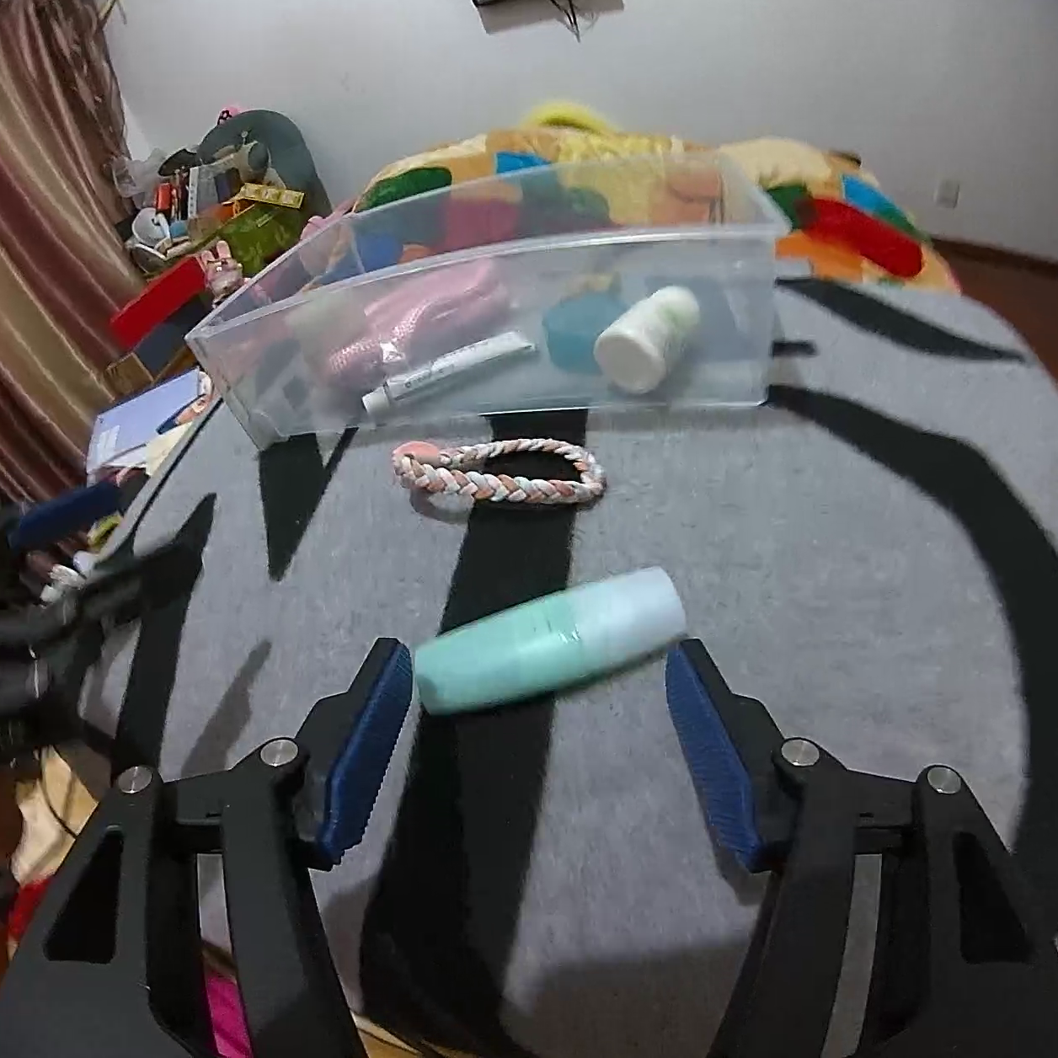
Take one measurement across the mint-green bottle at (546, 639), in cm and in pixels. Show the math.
Real span ≈ 2.4 cm
Endpoints: (533, 601), (563, 688)
Apparent span = √((563 - 533)² + (688 - 601)²) = 92 px
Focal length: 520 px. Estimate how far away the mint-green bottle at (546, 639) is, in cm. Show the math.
Distance from the camera = focal length · real span / apparent span = 520 · 2.4 / 92 = 13.6 cm
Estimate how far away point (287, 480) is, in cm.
22.5
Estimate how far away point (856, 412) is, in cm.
16.7
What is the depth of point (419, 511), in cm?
18.7
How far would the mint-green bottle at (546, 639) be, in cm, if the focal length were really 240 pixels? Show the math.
Distance from the camera = focal length · real span / apparent span = 240 · 2.4 / 92 = 6.3 cm
